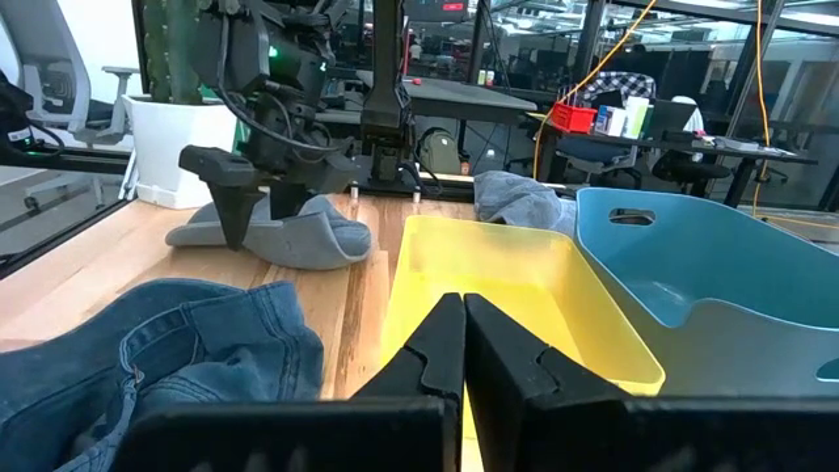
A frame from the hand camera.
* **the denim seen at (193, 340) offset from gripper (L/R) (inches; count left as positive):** 7.1
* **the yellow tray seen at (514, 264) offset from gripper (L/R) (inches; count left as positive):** -3.6
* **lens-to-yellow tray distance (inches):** 19.6
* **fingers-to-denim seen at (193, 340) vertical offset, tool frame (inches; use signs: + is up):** -4.8
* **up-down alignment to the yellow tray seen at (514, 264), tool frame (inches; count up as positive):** -5.9
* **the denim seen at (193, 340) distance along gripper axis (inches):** 6.5
